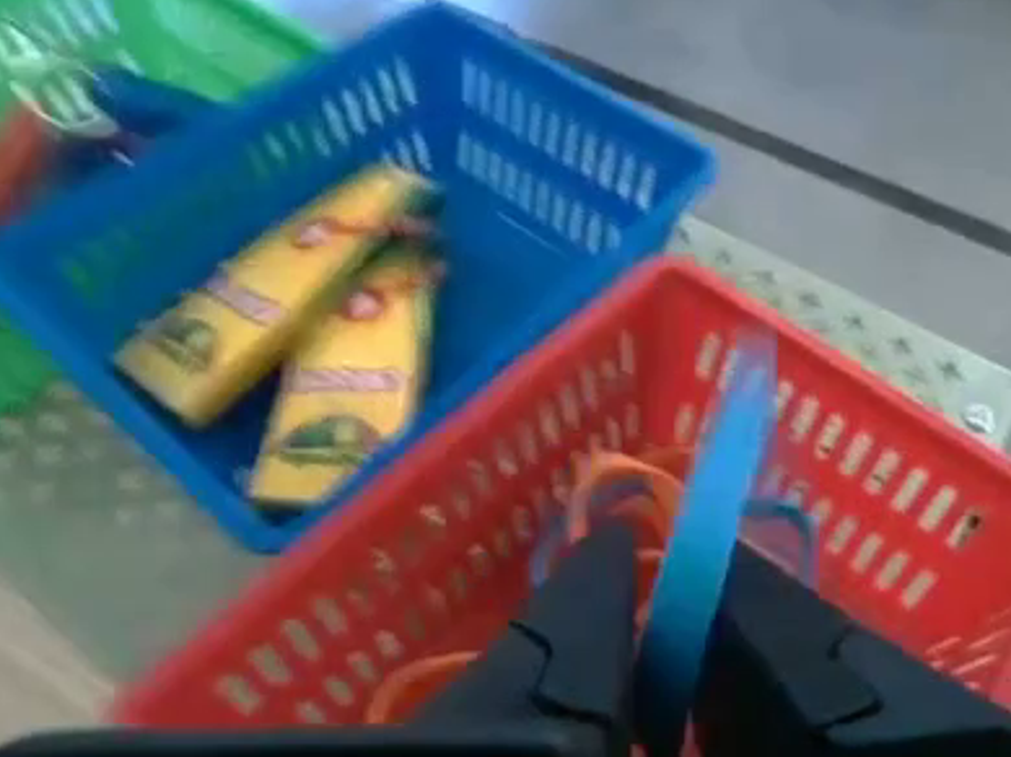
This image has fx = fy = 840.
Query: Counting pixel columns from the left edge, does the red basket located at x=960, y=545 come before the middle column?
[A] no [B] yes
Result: A
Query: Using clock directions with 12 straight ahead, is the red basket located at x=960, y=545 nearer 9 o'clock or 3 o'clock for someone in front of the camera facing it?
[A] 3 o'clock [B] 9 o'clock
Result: B
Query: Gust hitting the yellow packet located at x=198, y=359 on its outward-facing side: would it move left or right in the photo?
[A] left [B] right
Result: B
